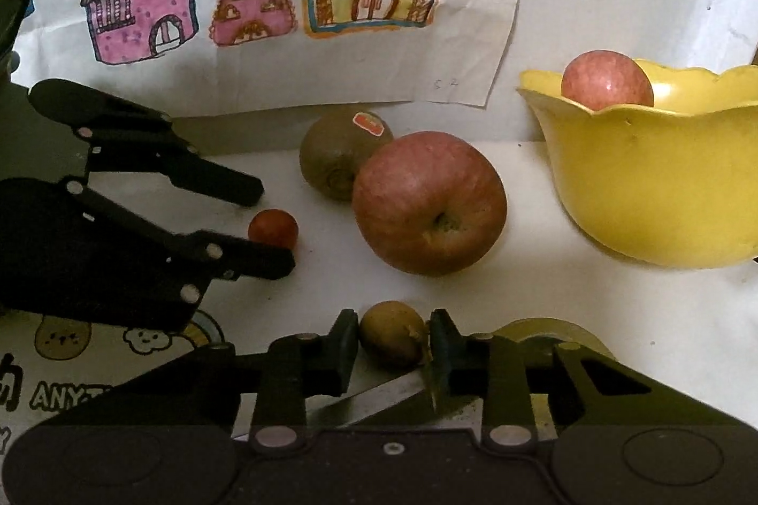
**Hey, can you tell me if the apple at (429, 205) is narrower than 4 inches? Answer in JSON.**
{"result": true}

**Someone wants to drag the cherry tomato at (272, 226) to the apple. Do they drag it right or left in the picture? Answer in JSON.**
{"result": "right"}

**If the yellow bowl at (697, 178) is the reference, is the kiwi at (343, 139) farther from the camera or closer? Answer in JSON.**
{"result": "farther"}

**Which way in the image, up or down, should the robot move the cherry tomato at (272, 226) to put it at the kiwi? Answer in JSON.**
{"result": "up"}

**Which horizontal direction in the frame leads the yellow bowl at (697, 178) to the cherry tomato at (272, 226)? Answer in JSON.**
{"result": "left"}

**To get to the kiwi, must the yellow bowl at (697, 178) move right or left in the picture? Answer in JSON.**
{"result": "left"}

